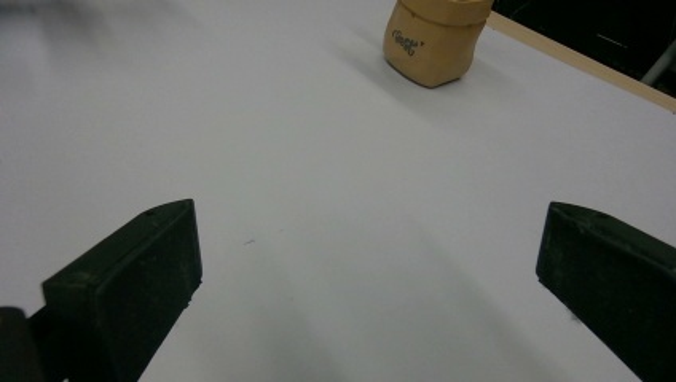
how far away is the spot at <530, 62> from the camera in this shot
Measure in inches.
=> Roughly 14.4 inches from the viewpoint.
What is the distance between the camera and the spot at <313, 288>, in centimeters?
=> That's 18.2 centimeters.
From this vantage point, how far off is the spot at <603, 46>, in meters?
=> Approximately 1.720 meters.
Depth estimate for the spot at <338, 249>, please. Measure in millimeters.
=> Its depth is about 199 millimeters.
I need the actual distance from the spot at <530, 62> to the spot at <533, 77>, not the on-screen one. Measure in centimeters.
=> Close to 3.1 centimeters.
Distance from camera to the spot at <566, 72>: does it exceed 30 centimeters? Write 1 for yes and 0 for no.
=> 1
